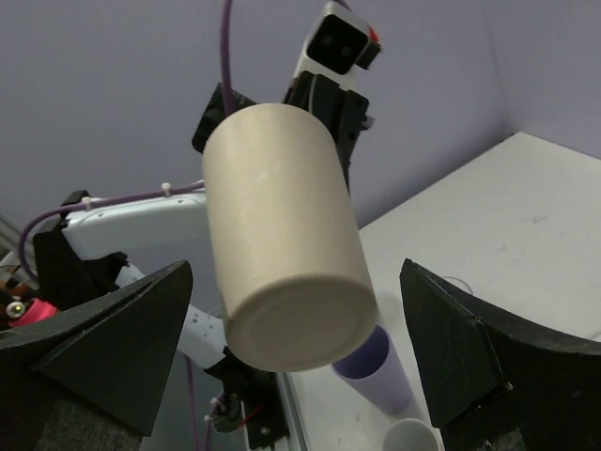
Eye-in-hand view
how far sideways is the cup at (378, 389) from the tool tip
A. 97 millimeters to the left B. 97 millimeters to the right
B
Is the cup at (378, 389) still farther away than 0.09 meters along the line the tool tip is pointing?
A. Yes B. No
B
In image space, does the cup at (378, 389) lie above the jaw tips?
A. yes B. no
B
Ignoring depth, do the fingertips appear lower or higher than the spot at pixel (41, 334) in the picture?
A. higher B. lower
A
